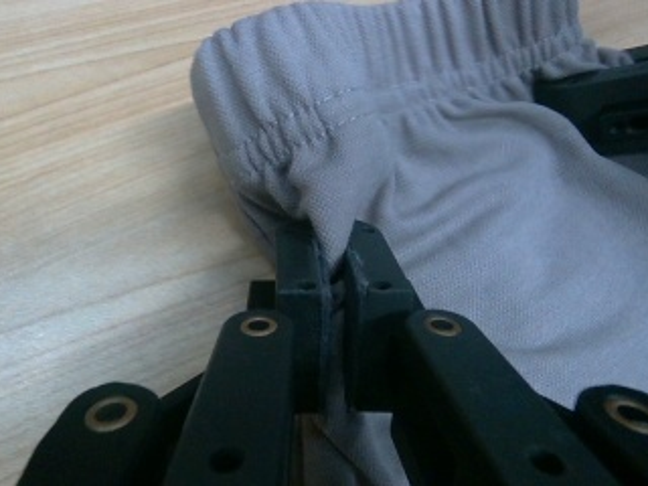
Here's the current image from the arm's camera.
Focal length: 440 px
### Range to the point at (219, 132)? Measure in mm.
97 mm

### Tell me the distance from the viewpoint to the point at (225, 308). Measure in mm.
107 mm

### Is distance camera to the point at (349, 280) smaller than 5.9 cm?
no

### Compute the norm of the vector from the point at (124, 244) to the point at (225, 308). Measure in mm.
31 mm

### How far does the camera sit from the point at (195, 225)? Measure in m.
0.114 m

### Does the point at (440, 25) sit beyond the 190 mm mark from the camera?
no

